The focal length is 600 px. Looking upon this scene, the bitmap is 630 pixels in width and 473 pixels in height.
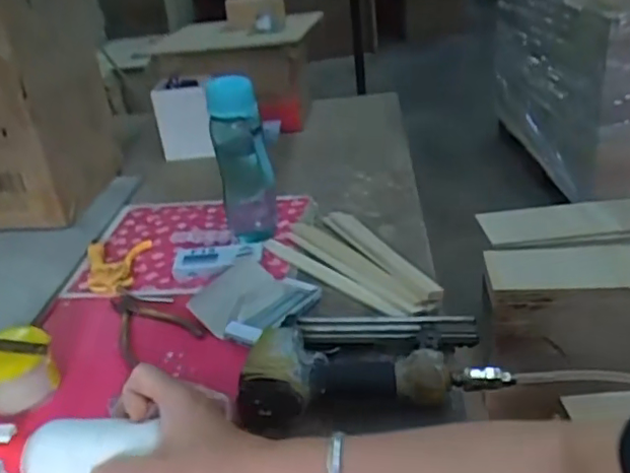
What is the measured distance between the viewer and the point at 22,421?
0.634 metres

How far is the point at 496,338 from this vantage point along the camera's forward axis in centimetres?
84.5

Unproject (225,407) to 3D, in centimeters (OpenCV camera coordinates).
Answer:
(-8.7, 16.6, 57.9)

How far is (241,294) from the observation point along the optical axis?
2.567 feet

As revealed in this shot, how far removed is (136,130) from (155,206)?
56.9 centimetres

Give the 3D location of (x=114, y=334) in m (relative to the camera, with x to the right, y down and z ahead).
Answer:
(-0.247, 0.120, 0.733)

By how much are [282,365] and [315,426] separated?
0.065m

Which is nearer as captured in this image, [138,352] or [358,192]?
[138,352]

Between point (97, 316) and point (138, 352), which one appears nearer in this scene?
point (138, 352)

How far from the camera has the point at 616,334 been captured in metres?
0.836

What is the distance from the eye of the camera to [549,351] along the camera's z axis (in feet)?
2.807

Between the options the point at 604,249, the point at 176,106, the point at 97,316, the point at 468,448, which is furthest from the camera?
the point at 176,106

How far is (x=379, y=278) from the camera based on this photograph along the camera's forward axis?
2.505ft

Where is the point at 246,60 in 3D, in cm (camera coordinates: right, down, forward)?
(-15.2, -38.6, 131.0)

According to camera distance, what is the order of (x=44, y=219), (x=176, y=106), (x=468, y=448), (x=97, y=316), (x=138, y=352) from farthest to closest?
(x=176, y=106), (x=44, y=219), (x=97, y=316), (x=138, y=352), (x=468, y=448)

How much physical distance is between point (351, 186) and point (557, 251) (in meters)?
0.361

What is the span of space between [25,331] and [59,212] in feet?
1.214

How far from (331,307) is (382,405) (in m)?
0.204

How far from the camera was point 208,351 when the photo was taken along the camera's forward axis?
69.6 centimetres

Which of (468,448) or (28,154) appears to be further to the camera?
(28,154)

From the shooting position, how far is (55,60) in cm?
104.0

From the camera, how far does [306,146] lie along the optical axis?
1306 mm

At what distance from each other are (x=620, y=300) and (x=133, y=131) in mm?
1217
